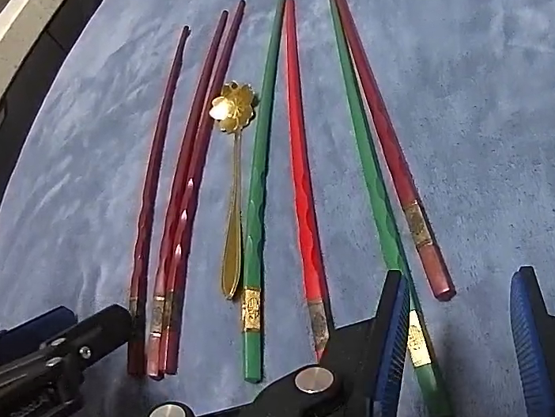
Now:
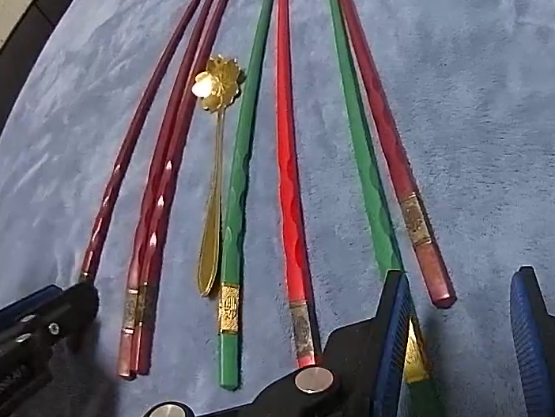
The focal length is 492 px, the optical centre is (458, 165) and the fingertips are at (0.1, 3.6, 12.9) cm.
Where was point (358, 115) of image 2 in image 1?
[364, 133]
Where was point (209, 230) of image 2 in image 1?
[230, 241]
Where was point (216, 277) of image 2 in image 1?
[238, 282]
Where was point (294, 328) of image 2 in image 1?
[312, 324]
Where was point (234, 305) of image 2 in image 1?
[256, 306]
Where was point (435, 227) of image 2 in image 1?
[436, 230]
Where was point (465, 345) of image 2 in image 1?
[464, 333]
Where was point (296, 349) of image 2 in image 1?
[314, 342]
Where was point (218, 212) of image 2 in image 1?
[238, 224]
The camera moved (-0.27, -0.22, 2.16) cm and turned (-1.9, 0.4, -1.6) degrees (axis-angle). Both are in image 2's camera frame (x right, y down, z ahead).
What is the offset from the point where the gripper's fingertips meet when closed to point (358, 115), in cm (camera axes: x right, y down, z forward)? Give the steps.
In image 1: (364, 133)
Lens distortion: small
Without the rotation = (364, 133) rotated by (1.9, -0.4, 1.6) degrees = (361, 114)
Parallax in x = 361 - 358 = 3 px, too small to triangulate
Depth: about 19.4 cm
Right of the camera = (x - centre x) * depth / focal length = (358 - 458) * 19.4 / 492 = -3.9 cm
Down from the camera = (y - centre y) * depth / focal length = (115 - 165) * 19.4 / 492 = -2.0 cm
From the fingertips = (right, down, depth) - fingertips = (-3.9, -2.0, 19.4) - (0.1, 3.6, 12.9) = (-4.0, -5.6, 6.5) cm
Would the fingertips close on that exact spot? no
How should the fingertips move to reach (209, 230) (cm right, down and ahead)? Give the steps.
In image 1: (230, 241)
Lens distortion: too large to triangulate
Depth: about 18.6 cm
Right of the camera: about -10.5 cm
Down from the camera: about 2.7 cm
From the fingertips = (right, down, depth) - fingertips = (-10.5, 2.7, 18.6) - (0.1, 3.6, 12.9) = (-10.6, -0.9, 5.7) cm
Would the fingertips close on that exact spot? no
